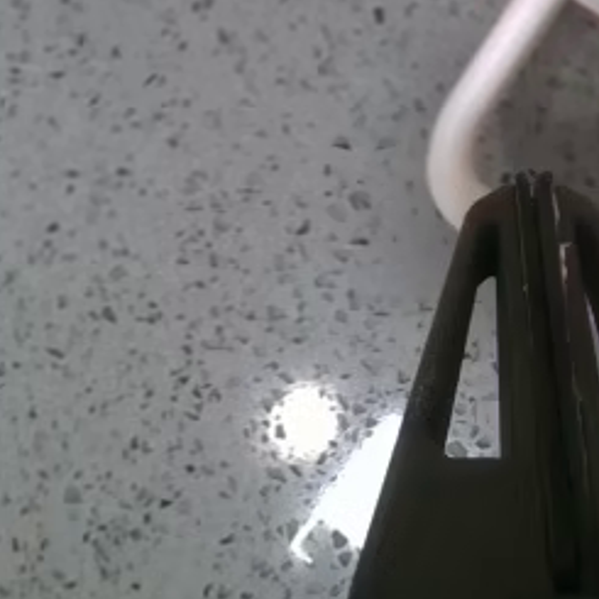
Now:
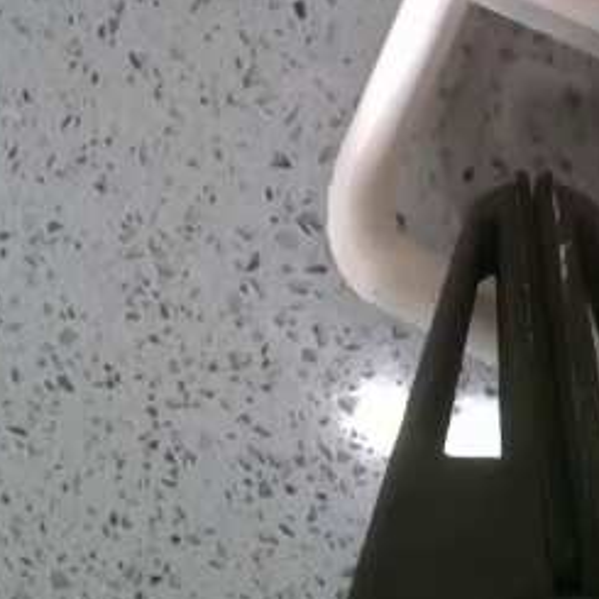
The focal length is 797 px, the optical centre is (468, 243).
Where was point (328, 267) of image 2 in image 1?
[371, 241]
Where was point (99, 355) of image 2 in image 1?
[145, 293]
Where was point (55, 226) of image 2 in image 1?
[123, 171]
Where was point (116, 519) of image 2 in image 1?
[136, 444]
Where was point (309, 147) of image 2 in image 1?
[369, 136]
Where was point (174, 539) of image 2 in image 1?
[189, 468]
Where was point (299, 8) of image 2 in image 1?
[378, 14]
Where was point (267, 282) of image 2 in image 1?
[313, 247]
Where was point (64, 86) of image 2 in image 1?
[153, 49]
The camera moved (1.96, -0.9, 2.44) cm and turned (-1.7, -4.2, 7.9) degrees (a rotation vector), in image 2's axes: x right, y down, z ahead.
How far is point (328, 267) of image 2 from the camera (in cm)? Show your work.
Same point in image 1: (371, 241)
Lens distortion: small
With the camera's turn undone = (371, 241) rotated by (1.7, 4.2, -7.9) degrees = (429, 227)
Disparity in x = 429 - 328 = 101 px
Pixels from centre = 429 - 468 = -39 px
Depth = (focal length * move right - pixels from centre * move ahead) / disparity = (797 * 1.96 - (-39) * 2.44) / 101 = (1562.12 - (-95.16)) / 101 = 1657.28 / 101 = 16.4 cm
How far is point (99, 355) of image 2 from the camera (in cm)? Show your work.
Same point in image 1: (145, 293)
Lens distortion: small
With the camera's turn undone = (145, 293) rotated by (1.7, 4.2, -7.9) degrees = (220, 307)
Disparity in x = 220 - 99 = 121 px
Pixels from centre = 220 - 468 = -248 px
Depth = (focal length * move right - pixels from centre * move ahead) / disparity = (797 * 1.96 - (-248) * 2.44) / 121 = (1562.12 - (-605.12)) / 121 = 2167.24 / 121 = 17.9 cm
